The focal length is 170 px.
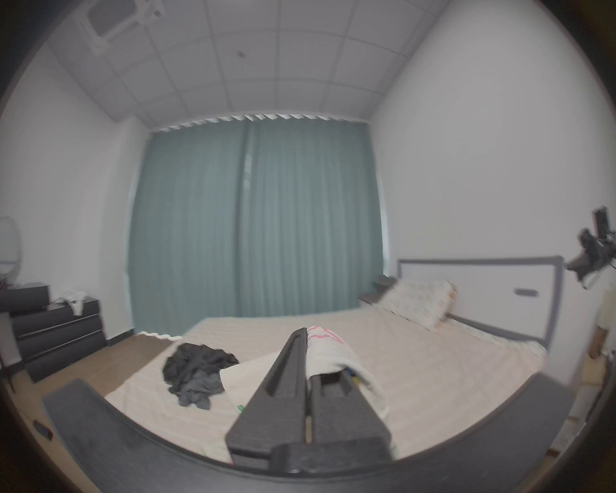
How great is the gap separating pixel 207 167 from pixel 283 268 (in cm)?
155.0

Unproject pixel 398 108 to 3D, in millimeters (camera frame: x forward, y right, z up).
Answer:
(1362, 1027, 1533)

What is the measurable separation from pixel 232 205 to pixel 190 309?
1.298 metres

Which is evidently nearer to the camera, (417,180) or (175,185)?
(417,180)

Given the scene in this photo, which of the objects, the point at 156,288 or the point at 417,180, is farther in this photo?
the point at 156,288

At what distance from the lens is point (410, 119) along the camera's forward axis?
1.241 m

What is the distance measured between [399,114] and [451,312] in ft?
6.615

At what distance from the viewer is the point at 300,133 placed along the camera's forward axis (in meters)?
1.954

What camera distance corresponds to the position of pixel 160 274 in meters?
1.581

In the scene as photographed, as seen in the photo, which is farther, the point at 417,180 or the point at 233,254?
the point at 233,254

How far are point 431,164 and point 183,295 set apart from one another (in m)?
2.838

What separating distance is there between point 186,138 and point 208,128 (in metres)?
0.334

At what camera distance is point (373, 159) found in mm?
2068

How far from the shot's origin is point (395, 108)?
4.670 ft

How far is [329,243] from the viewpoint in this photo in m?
1.892

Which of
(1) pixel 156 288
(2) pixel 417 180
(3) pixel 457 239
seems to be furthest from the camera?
(1) pixel 156 288

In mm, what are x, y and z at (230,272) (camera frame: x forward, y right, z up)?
(1702, -824, -282)

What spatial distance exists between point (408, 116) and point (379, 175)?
2.741ft

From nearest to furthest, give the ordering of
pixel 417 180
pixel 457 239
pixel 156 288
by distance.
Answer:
pixel 457 239 < pixel 417 180 < pixel 156 288

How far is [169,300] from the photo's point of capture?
1.579 m

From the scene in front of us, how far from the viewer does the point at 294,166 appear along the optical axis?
189.9 centimetres

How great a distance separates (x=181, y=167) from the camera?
1697 mm

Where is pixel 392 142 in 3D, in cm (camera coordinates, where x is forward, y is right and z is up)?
(161.0, 100.2, 121.3)
